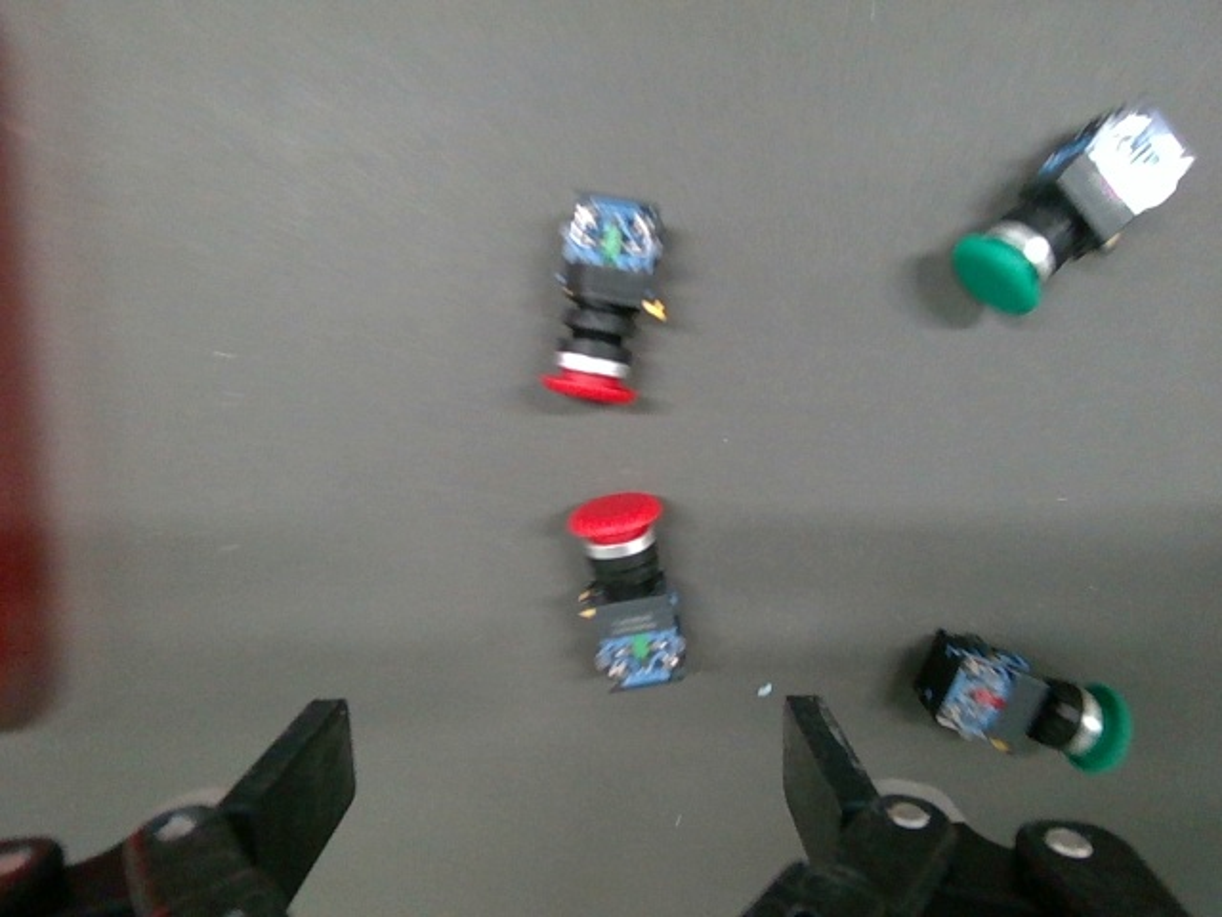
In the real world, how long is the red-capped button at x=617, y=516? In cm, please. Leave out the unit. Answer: 3.6
